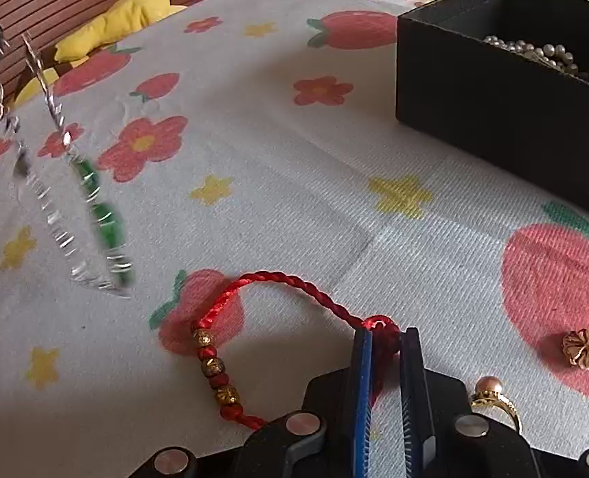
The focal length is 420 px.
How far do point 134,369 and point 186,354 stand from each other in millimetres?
21

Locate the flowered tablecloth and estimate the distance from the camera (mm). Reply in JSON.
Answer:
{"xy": [320, 161], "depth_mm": 188}

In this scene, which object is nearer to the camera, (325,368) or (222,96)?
(325,368)

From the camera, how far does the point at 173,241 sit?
17.0cm

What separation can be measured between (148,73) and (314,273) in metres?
0.221

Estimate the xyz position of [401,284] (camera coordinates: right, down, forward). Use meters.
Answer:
(0.037, 0.016, 0.141)

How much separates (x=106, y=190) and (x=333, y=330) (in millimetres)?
138

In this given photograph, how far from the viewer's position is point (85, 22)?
722mm

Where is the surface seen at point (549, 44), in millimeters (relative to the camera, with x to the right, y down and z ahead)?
(147, -119, 200)

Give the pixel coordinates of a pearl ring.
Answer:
[492, 394]

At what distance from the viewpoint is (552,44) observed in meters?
0.208

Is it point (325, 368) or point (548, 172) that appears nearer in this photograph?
point (325, 368)

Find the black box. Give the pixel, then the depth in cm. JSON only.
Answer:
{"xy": [526, 134], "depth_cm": 14.9}

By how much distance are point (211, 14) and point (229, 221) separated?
0.896ft

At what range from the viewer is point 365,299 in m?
0.140

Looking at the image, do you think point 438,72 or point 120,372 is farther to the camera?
point 438,72

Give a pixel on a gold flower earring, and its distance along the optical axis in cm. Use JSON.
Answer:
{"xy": [585, 348], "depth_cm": 10.7}

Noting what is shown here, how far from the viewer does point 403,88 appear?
18.3 cm

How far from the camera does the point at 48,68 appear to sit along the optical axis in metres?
0.506

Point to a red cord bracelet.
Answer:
(279, 281)

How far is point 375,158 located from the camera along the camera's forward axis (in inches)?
7.30

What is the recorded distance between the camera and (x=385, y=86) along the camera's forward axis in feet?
0.738
